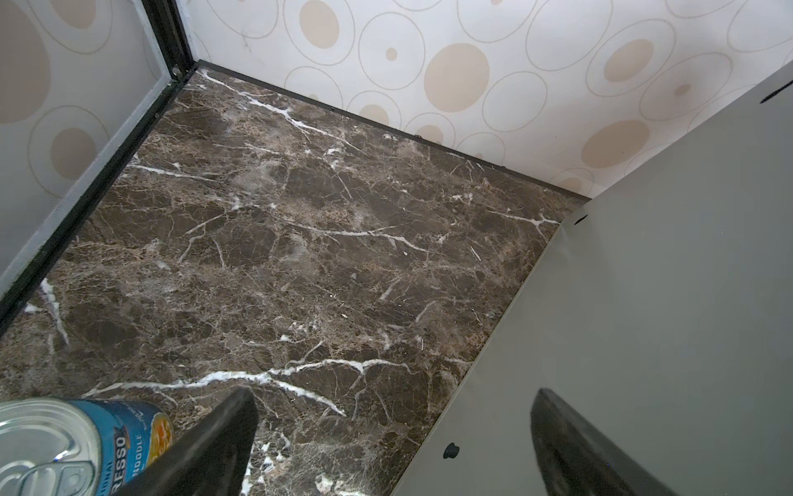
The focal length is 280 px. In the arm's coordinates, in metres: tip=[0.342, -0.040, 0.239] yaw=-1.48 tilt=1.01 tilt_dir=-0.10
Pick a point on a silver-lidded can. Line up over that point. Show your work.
Silver-lidded can: pixel (75, 447)
Going straight down, the gripper lands at: (323, 415)
Offset right in the image: about -0.143 m
Offset up in the image: about -0.014 m
Image right, in the arm's axes = (cos(yaw), sin(yaw)) = (cos(-1.48), sin(-1.48)) = (0.091, -0.996)
Image up, in the arm's axes = (-sin(yaw), cos(yaw)) = (0.996, 0.091)
Move = offset right * image right + offset up * image up = -0.143 * (0.091, -0.996) + (-0.014) * (0.996, 0.091) = (-0.027, 0.141) m
Target = tip + move = (0.342, -0.040) + (-0.027, 0.141) = (0.315, 0.101) m
Length of the move = sqrt((-0.027)^2 + 0.141^2) = 0.144 m
Lined up to begin with (within 0.02 m)? 0.144 >= 0.02, so no
